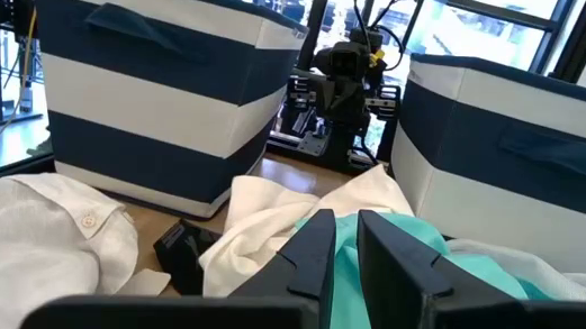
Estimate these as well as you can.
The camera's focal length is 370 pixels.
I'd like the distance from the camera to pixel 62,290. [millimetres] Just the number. 252
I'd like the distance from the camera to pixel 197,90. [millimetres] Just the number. 405
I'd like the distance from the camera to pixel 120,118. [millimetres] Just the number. 436
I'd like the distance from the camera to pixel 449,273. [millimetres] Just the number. 65
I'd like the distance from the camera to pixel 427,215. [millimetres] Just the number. 372
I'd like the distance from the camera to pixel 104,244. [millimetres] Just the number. 315
